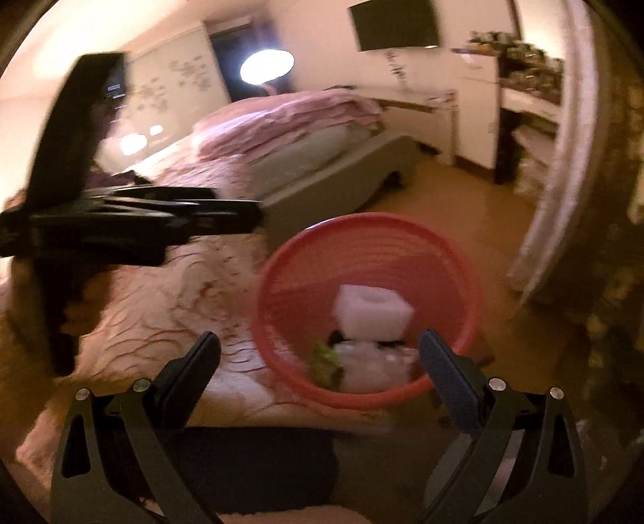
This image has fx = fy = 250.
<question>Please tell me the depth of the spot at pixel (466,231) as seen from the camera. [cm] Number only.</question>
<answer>96.9</answer>
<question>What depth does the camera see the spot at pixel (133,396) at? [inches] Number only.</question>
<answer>2.1</answer>
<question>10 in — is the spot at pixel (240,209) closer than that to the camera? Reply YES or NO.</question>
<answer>YES.</answer>
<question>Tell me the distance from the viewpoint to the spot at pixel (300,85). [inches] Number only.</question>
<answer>119.4</answer>
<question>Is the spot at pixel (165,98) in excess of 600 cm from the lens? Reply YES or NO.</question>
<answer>NO.</answer>
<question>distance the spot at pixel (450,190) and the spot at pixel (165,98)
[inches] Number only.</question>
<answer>152.7</answer>
